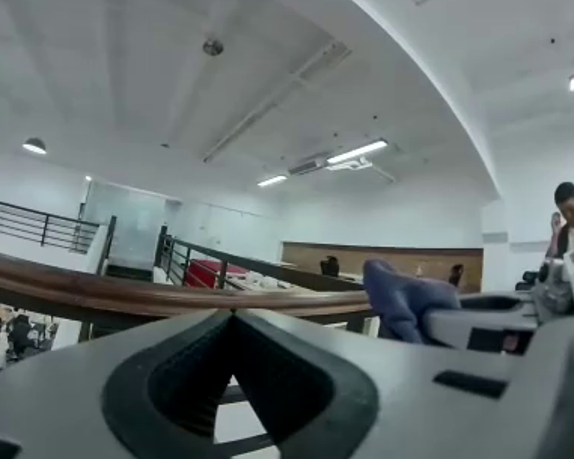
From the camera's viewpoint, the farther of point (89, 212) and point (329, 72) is point (89, 212).
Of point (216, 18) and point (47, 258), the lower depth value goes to point (216, 18).
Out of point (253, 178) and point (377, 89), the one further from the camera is point (253, 178).
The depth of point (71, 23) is 1.44 meters.
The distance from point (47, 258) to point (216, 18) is 6.58 meters.
